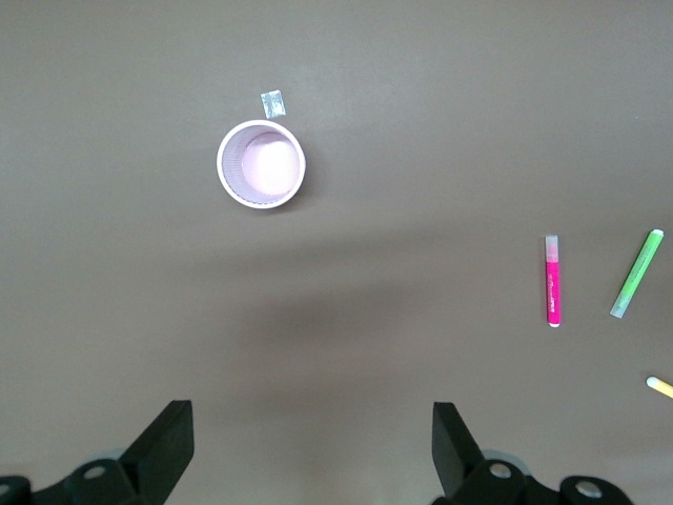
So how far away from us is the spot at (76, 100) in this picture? 47.7 cm
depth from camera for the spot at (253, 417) 60.2 cm
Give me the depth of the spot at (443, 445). 13.2 cm
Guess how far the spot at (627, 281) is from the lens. 56.8 cm
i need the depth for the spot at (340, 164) 51.2 cm
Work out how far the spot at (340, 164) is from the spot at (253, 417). 38.6 cm
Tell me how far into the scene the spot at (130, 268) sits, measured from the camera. 53.5 cm
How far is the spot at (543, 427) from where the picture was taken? 62.9 cm
